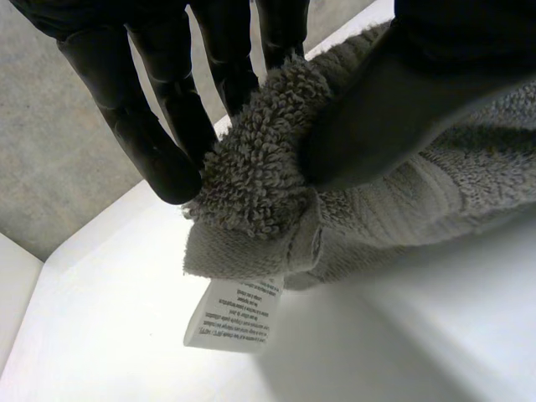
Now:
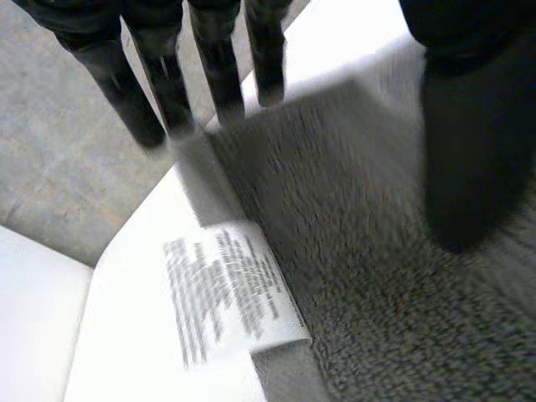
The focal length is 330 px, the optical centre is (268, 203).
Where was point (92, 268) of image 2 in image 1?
[42, 261]
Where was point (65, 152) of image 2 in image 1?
[44, 167]
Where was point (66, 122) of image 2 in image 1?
[50, 146]
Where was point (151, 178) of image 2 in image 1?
[108, 198]
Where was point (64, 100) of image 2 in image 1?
[53, 130]
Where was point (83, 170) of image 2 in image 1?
[54, 183]
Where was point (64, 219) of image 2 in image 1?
[27, 218]
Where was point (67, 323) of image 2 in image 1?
[17, 299]
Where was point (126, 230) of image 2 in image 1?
[78, 235]
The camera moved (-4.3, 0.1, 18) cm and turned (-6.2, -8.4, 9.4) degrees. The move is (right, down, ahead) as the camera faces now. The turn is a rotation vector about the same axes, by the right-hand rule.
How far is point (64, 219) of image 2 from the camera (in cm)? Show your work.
Match in image 1: (27, 218)
Lens distortion: small
Without the rotation = (27, 218) rotated by (6.2, 8.4, -9.4) degrees = (97, 214)
Shift in x = 97 − 64 = 33 px
Pixels from centre = 97 − 268 = -171 px
Depth = (focal length × move right − pixels from centre × move ahead) ÷ shift = (330 × (-4.3) − (-171) × 18) ÷ 33 = (-1419 − (-3078)) ÷ 33 = 1659 ÷ 33 = 50.3 cm
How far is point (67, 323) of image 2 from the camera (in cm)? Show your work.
Match in image 1: (17, 299)
Lens distortion: small
Without the rotation = (17, 299) rotated by (6.2, 8.4, -9.4) degrees = (105, 286)
Shift in x = 105 − 67 = 38 px
Pixels from centre = 105 − 268 = -163 px
Depth = (focal length × move right − pixels from centre × move ahead) ÷ shift = (330 × (-4.3) − (-163) × 18) ÷ 38 = (-1419 − (-2934)) ÷ 38 = 1515 ÷ 38 = 39.9 cm
